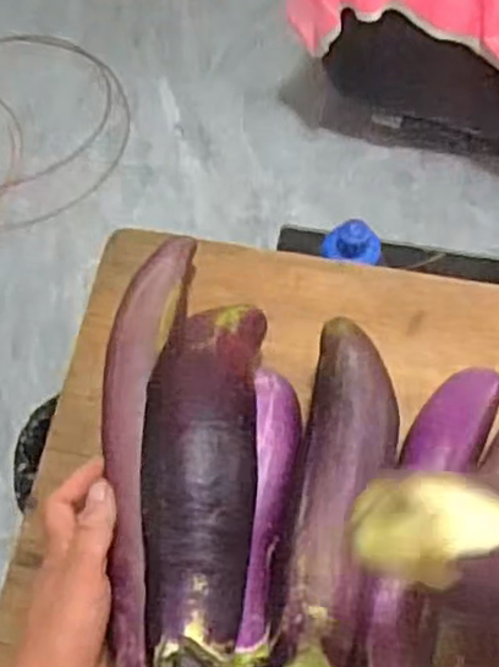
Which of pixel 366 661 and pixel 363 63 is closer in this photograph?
pixel 366 661

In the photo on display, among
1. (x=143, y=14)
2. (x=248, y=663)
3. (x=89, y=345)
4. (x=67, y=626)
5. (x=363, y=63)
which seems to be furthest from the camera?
(x=143, y=14)

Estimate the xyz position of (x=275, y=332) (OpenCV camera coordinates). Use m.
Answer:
(0.019, -0.001, 0.592)

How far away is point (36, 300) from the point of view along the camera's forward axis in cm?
150.6

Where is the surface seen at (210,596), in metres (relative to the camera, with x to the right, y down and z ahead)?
(-0.020, 0.139, 0.416)

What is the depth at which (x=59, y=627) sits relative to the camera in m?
0.407

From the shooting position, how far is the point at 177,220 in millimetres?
1561

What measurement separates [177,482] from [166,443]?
0.025 m

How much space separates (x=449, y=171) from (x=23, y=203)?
2.779 ft

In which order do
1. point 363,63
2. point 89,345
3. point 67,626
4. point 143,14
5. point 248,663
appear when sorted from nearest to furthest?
point 67,626 < point 248,663 < point 89,345 < point 363,63 < point 143,14

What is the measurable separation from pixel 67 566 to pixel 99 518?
0.034 metres

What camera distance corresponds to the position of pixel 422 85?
154.5 cm

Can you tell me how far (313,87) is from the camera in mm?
1618

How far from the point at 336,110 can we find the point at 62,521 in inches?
51.76

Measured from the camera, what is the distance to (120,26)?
179.0 centimetres

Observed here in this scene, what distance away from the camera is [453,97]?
5.044 feet

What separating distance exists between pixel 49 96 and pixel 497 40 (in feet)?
2.995

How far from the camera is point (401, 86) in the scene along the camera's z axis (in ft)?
5.101

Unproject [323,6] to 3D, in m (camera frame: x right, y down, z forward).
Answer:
(0.120, -0.533, 1.337)

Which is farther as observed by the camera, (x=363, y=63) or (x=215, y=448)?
(x=363, y=63)

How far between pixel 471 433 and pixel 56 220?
4.108 feet

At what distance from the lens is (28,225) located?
1.590 metres
